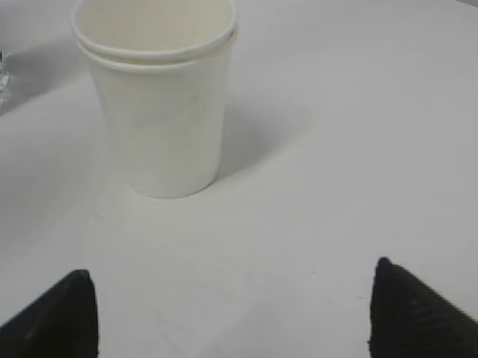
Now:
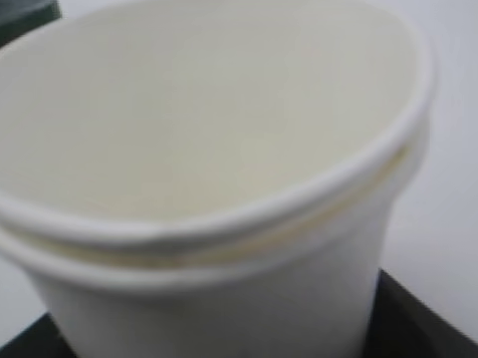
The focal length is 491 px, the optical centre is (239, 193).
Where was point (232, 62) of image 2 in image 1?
out of view
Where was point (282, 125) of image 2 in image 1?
[144, 19]
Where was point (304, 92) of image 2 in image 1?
[152, 3]
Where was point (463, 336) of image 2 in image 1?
on the gripper
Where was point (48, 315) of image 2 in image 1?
on the gripper
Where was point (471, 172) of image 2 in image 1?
[237, 51]
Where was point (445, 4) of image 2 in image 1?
out of view
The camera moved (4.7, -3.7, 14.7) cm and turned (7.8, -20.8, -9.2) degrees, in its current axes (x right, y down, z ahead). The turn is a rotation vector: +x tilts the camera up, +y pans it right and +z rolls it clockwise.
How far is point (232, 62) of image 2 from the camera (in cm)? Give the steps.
Same point in image 1: out of view, so can't triangulate
Depth ≈ 10.6 cm
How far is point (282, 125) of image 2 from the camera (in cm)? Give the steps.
Same point in image 1: (144, 19)
Lens distortion: small
Corrected for the turn = (144, 19) rotated by (-7.8, 20.8, 9.2) degrees = (347, 93)
Disparity in x = 347 − 282 = 65 px
Pixels from centre = 347 − 239 = 108 px
Depth = (focal length × move right − pixels from centre × move ahead) / disparity = (491 × 4.7 − 108 × 14.7) / 65 = (2307.7 − 1587.6) / 65 = 720.1 / 65 = 11.1 cm
